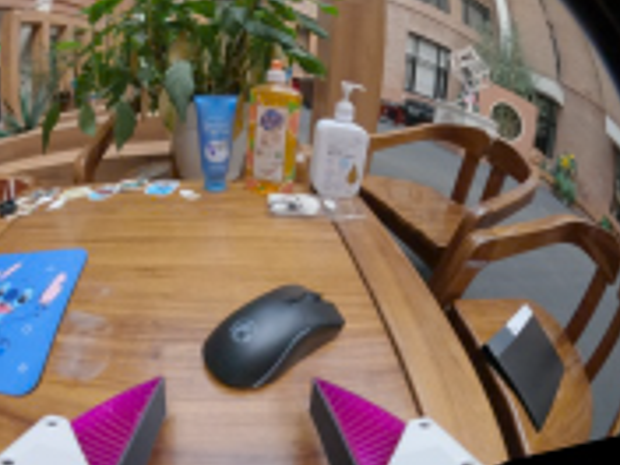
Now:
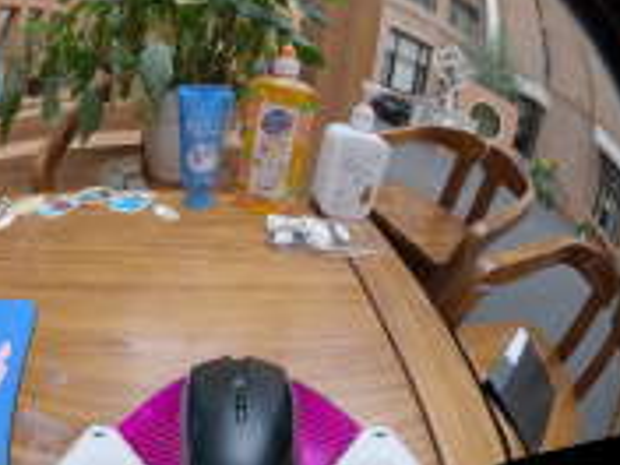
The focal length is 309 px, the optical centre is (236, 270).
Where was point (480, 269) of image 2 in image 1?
[472, 242]
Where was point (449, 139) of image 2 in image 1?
[456, 135]
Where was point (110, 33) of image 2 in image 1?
[137, 52]
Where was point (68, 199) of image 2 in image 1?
[110, 187]
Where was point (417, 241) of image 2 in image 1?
[423, 228]
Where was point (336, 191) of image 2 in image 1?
[326, 173]
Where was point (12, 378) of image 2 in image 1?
[64, 294]
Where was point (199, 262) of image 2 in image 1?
[212, 224]
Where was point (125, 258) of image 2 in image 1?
[156, 223]
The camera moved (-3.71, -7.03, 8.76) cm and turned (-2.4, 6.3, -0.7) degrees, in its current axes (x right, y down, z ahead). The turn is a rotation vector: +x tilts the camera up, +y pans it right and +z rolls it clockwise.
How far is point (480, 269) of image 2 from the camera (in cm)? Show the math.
Match in image 1: (472, 242)
Lens distortion: too large to triangulate
Depth by eye: about 44.1 cm
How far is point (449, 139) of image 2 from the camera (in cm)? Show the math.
Match in image 1: (456, 135)
Lens distortion: too large to triangulate
Depth by eye: about 98.4 cm
